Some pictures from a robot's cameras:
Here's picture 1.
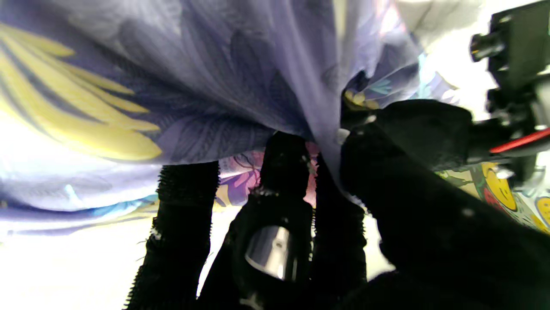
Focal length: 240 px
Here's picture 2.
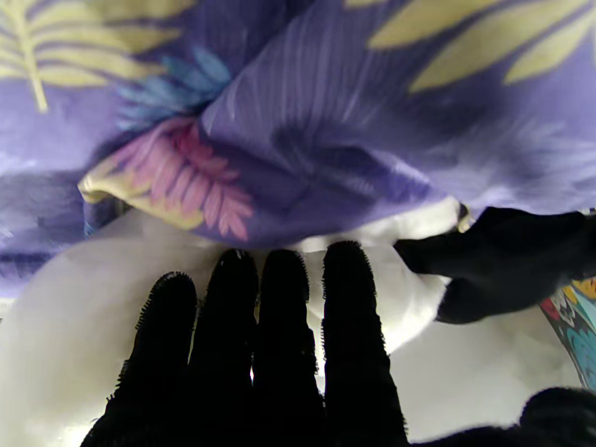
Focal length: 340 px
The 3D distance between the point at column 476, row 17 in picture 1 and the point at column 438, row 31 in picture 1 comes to 3.4 cm.
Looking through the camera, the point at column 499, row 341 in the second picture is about 91.5 cm away.
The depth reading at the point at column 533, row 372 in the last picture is 89.0 cm.
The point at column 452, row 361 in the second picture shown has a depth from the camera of 87.2 cm.
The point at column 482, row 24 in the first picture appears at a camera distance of 22.5 cm.
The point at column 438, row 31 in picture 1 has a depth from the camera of 22.3 cm.
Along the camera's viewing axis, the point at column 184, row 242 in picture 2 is 12.1 cm out.
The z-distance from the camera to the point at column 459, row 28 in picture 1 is 22.5 cm.
